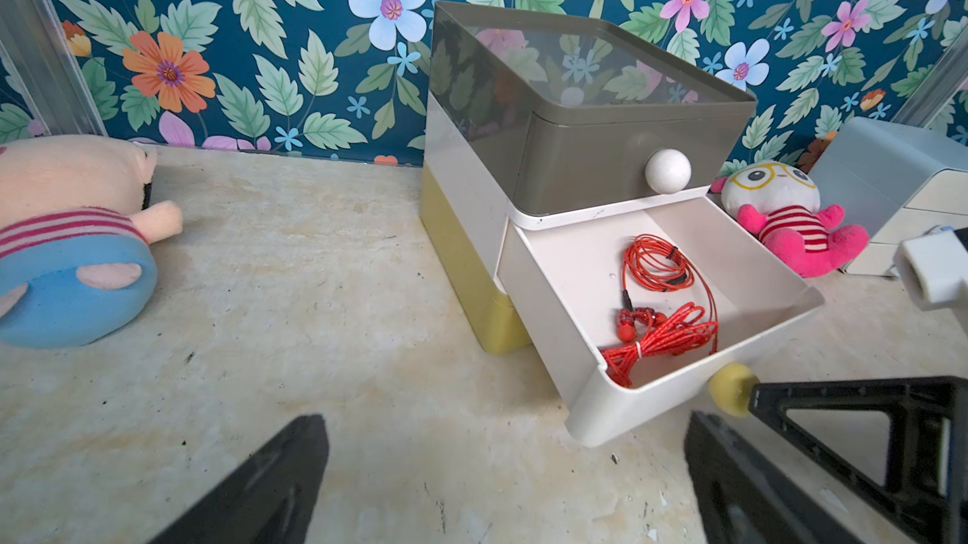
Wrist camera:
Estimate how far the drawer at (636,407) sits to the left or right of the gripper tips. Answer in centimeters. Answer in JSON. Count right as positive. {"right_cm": 6.5}
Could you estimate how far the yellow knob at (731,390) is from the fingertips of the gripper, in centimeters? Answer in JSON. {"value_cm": 18.7}
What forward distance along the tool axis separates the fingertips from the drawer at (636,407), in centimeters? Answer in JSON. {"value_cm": 7.7}
